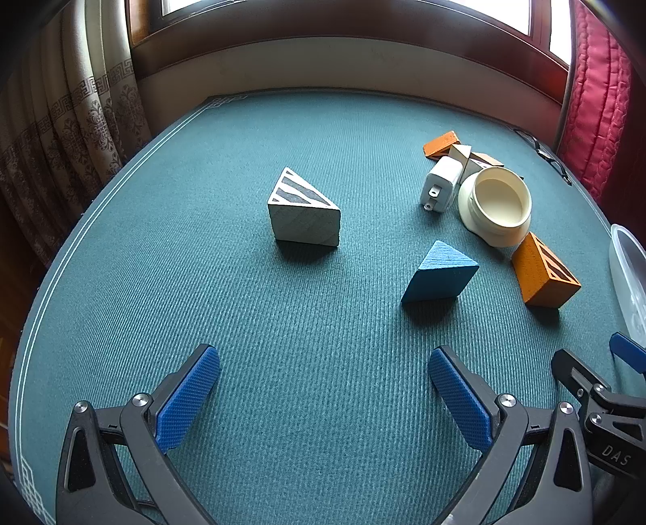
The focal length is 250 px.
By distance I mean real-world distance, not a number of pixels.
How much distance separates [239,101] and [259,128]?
0.585 ft

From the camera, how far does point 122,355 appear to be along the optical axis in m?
0.104

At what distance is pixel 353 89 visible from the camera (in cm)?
38.4

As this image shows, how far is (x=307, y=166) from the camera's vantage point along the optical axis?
8.02 inches

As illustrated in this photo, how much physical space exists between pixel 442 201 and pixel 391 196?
4.0cm

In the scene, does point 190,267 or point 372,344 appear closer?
point 372,344

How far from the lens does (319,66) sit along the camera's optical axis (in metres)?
0.363

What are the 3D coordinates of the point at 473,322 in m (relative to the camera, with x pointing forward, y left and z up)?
(0.117, -0.083, -0.027)

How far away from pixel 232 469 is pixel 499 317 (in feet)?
0.523

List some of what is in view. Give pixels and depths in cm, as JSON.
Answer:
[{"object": "white striped wedge", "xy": [303, 214], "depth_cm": 13.2}, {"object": "blue wedge", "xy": [440, 275], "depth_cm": 10.7}]

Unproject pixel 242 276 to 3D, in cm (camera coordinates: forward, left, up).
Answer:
(13.6, 4.6, -0.2)

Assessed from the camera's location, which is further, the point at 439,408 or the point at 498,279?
the point at 498,279

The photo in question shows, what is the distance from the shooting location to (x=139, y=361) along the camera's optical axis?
0.103 meters

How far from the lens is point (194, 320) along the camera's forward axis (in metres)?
0.120

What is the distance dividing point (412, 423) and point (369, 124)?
1.014ft

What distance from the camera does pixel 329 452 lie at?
84 mm

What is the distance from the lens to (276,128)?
0.263 metres

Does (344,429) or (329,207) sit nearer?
(344,429)
